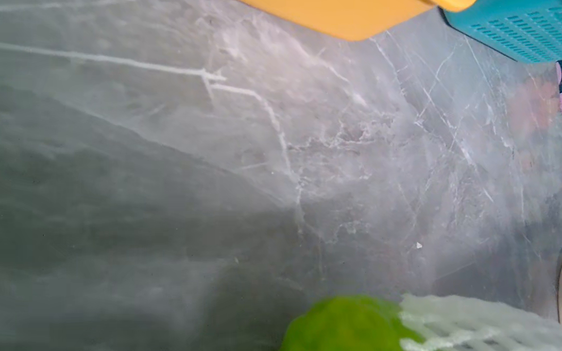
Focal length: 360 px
The surface at [5, 213] and the surface at [234, 28]: which one is nearer to the camera? The surface at [5, 213]
How far does the surface at [492, 285] lie from the point of view of this shot (m)? 0.265 m
What's the straight distance from the surface at [5, 213] over to the surface at [253, 30] (m)? 0.105 m
Which has the lower depth value, the surface at [142, 344] or the surface at [253, 30]? The surface at [142, 344]
